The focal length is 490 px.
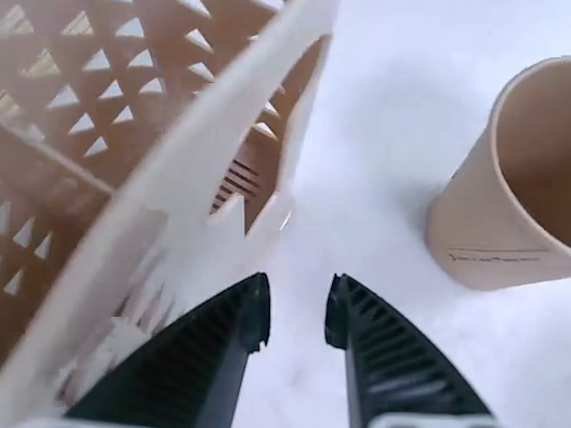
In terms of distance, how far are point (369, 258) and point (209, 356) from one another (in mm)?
138

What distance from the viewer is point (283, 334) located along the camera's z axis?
21.4 centimetres

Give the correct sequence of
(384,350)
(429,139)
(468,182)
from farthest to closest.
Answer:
(429,139)
(468,182)
(384,350)

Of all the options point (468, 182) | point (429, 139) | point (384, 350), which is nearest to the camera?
point (384, 350)

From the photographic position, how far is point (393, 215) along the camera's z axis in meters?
0.234

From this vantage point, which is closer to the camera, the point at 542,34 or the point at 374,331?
the point at 374,331

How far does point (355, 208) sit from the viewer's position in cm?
23.3

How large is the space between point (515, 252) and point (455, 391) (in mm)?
88

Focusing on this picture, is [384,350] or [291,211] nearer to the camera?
[384,350]

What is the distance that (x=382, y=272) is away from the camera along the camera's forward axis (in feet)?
0.740

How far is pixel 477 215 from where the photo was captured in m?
0.173

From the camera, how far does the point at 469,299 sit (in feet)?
0.739

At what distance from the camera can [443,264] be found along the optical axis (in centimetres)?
22.1

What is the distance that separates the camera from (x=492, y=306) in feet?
0.739

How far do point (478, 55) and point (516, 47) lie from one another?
0.023 meters

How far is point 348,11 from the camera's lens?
266 mm

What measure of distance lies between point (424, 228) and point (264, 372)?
0.324 feet

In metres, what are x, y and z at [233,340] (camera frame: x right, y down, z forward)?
(-0.011, 0.028, 0.107)

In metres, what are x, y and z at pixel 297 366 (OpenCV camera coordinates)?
(0.005, 0.065, 0.211)

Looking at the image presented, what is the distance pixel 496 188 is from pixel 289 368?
11.2 centimetres

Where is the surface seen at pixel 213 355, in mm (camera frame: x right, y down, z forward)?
(-15, 28, 100)

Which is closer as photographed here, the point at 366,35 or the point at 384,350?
the point at 384,350

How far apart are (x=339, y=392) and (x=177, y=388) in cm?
13.5
